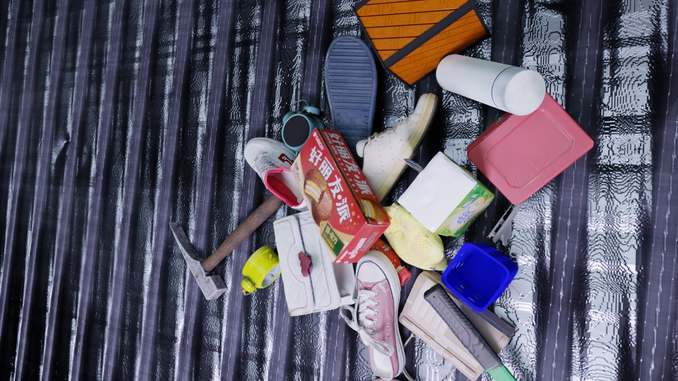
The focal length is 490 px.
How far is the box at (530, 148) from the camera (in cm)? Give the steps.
Edges: (489, 180), (569, 114)
True span across the view ≈ 16.7 cm
Span in the image = √((569 − 489)² + (180 − 114)²) = 104 px
Depth = focal length × true span / span in the image = 490 × 16.7 / 104 = 78.7 cm
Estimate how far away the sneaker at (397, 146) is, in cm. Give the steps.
Edges: (434, 93), (369, 184)
True span across the view ≈ 20.7 cm
Span in the image = √((434 − 369)² + (184 − 93)²) = 112 px
Depth = focal length × true span / span in the image = 490 × 20.7 / 112 = 90.6 cm
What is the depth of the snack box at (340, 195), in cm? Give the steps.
Edges: (309, 136), (366, 252)
True span across the view ≈ 23.7 cm
Span in the image = √((366 − 309)² + (252 − 136)²) = 129 px
Depth = focal length × true span / span in the image = 490 × 23.7 / 129 = 90.0 cm
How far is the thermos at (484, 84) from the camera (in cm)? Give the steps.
Edges: (435, 72), (544, 97)
True span across the view ≈ 17.9 cm
Span in the image = √((544 − 435)² + (97 − 72)²) = 112 px
Depth = focal length × true span / span in the image = 490 × 17.9 / 112 = 78.3 cm
